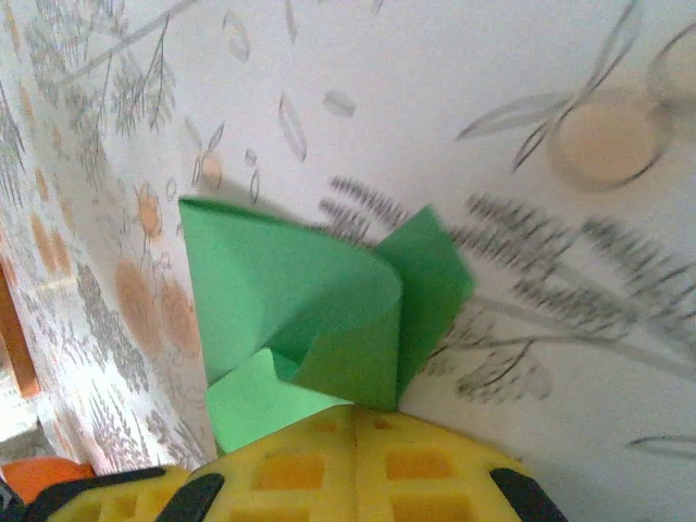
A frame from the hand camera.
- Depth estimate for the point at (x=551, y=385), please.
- 61 mm
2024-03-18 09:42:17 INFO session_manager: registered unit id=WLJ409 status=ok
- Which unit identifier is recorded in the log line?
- The recorded unit identifier is WLJ409.
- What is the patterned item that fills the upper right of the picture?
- A white surface with a botanical print
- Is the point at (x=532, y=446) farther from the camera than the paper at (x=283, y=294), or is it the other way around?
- The paper at (x=283, y=294)
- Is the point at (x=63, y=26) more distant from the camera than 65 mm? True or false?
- True
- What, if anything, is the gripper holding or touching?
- A folded piece of green paper
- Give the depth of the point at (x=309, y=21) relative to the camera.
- 74 mm
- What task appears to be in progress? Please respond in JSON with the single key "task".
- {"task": "grasping a crumpled piece of green paper"}
